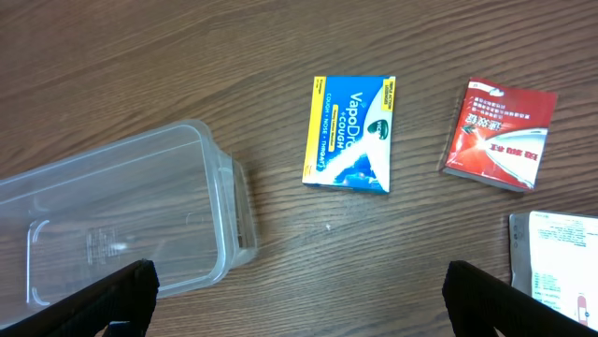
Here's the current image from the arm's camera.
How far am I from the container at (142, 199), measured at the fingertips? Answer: 0.319 m
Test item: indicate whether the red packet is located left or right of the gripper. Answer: right
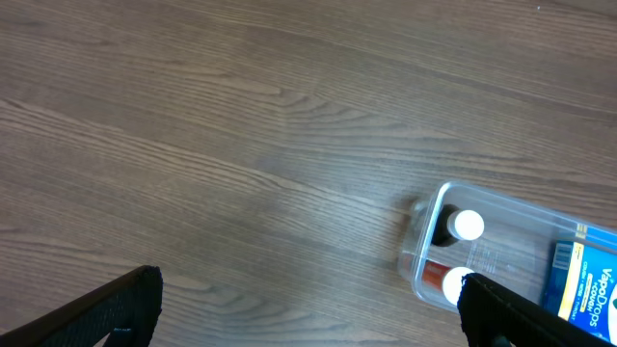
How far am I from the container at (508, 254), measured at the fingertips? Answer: 0.433 m
